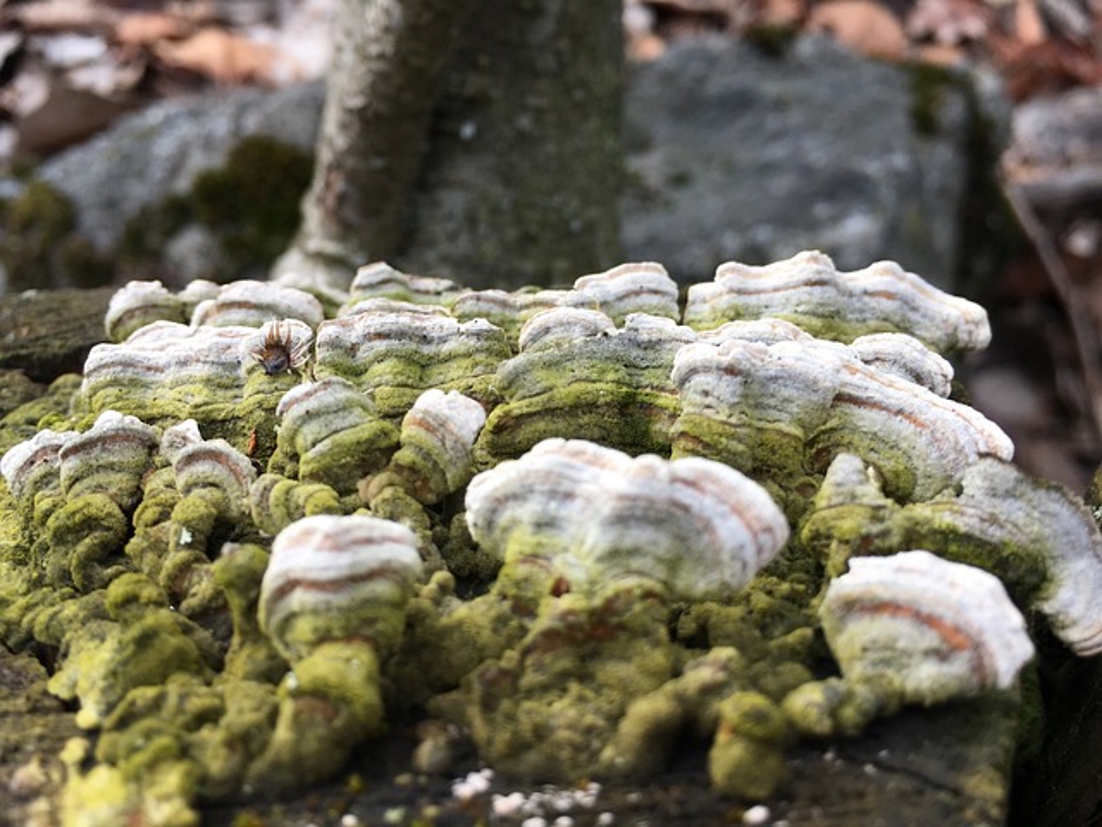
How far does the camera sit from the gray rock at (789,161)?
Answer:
152.6 centimeters
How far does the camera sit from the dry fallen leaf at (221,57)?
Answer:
170.8 centimeters
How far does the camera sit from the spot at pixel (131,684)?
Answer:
79.1 centimeters
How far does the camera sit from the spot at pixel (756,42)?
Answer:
165.0 centimeters
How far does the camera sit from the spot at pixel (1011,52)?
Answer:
190.6 centimeters
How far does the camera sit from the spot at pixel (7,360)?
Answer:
100.1 centimeters
